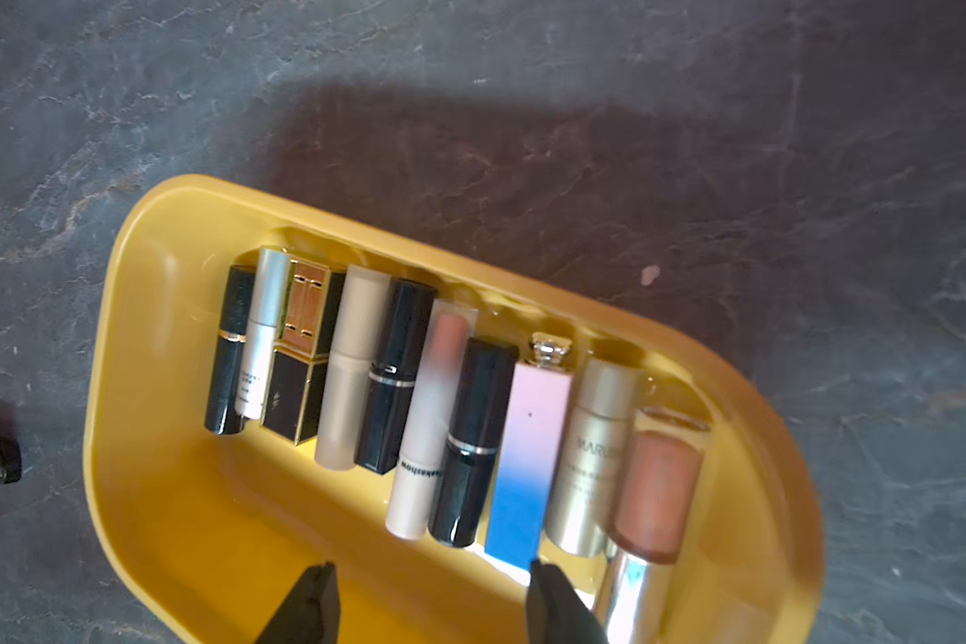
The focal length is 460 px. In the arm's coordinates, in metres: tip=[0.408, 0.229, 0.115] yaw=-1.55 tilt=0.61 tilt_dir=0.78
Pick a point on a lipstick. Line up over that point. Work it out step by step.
Lipstick: pixel (474, 437)
Where the gripper would land: (524, 476)
Gap right in the picture ≈ -0.019 m
Gap up in the picture ≈ 0.012 m
Picture right, in the arm's axes = (cos(yaw), sin(yaw)) = (cos(-1.55), sin(-1.55)) = (0.021, -1.000)
Picture up, in the arm's axes = (-sin(yaw), cos(yaw)) = (1.000, 0.021)
Move = gap right * picture right + gap up * picture up = -0.019 * (0.021, -1.000) + 0.012 * (1.000, 0.021) = (0.012, 0.019) m
Goal = tip + move = (0.408, 0.229) + (0.012, 0.019) = (0.420, 0.248) m
Distance to move = sqrt(0.012^2 + 0.019^2) = 0.022 m
Lined up before the move (within 0.02 m)? 0.022 >= 0.02, so no
